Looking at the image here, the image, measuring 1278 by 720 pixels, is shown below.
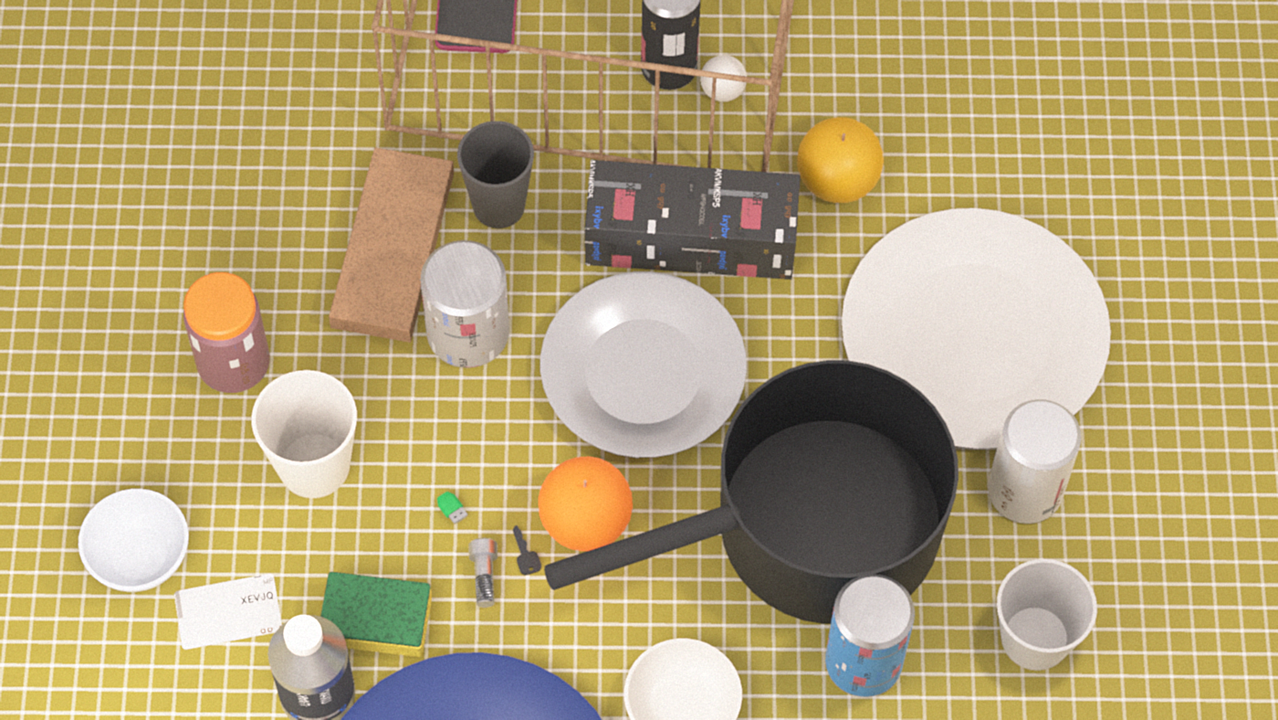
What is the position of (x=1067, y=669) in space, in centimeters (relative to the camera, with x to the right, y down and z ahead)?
(36.6, 26.4, 264.6)

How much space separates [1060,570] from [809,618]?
0.715ft

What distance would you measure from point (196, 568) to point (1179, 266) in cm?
92.4

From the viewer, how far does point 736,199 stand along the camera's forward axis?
2762 mm

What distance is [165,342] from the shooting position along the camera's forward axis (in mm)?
2774

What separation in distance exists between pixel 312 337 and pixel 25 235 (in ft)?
0.94

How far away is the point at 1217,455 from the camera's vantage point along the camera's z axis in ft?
8.97

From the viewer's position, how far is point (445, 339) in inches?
107.07

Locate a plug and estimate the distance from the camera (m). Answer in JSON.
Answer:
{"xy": [451, 507], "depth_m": 2.696}

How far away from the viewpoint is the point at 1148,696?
263.6cm

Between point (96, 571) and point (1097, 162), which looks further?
point (1097, 162)

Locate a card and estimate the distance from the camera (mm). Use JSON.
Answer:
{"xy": [227, 611], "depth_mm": 2661}

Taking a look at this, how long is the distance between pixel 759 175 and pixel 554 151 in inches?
8.10

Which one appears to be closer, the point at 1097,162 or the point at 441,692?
the point at 441,692

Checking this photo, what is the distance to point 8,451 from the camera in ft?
8.94

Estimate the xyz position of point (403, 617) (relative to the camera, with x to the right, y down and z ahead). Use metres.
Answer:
(-0.200, 0.218, 2.629)

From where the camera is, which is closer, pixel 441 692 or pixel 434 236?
pixel 441 692

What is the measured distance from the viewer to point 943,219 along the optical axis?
2820 millimetres

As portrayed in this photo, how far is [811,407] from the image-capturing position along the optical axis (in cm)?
271.5
